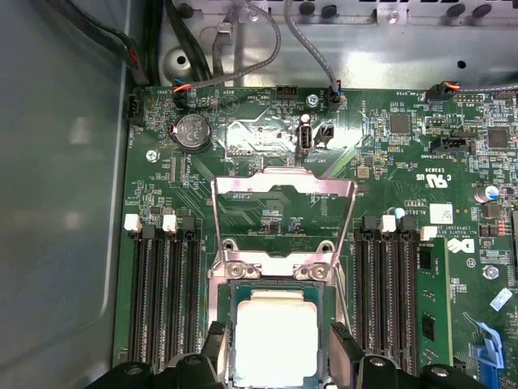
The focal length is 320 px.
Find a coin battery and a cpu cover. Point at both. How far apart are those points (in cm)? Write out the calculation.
Coin battery: pixel (193, 131), depth ~ 18.5 cm
Cpu cover: pixel (284, 177), depth ~ 13.1 cm
Difference in the image plane ~ 5.7 cm
Depth difference = 18.5 - 13.1 = 5.4 cm
Total distance = sqrt(difference in the image plane**2 + depth difference**2) = sqrt(5.7**2 + 5.4**2) = 7.9 cm
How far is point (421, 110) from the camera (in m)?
0.19
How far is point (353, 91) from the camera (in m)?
0.19
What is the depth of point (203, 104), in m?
0.19
